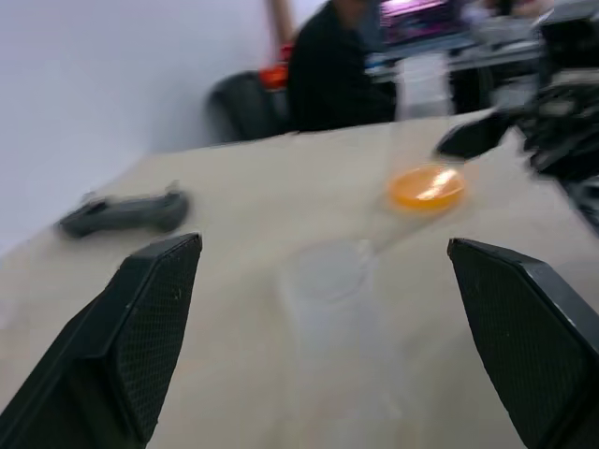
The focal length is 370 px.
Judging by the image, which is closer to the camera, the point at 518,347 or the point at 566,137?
the point at 518,347

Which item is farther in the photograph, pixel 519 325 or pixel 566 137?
pixel 566 137

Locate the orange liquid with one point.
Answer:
(426, 185)

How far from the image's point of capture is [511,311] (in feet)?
0.241

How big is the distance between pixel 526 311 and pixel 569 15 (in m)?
0.257

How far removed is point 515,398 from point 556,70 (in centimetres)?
26.4

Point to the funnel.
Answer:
(326, 270)

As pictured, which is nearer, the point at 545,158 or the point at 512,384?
the point at 512,384

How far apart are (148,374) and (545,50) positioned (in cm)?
30.3

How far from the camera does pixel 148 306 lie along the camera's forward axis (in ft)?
0.220

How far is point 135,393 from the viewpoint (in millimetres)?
62

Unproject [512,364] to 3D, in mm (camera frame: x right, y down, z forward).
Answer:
(43, 28, 73)

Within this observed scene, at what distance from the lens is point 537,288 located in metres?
0.067

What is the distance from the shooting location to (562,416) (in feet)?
0.199

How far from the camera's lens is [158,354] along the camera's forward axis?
0.231ft

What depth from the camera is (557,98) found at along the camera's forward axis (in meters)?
0.252

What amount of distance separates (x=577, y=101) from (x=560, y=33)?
4.6 cm

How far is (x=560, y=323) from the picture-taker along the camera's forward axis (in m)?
0.061

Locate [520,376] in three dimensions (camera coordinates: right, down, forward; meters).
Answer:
(0.043, 0.029, 0.070)
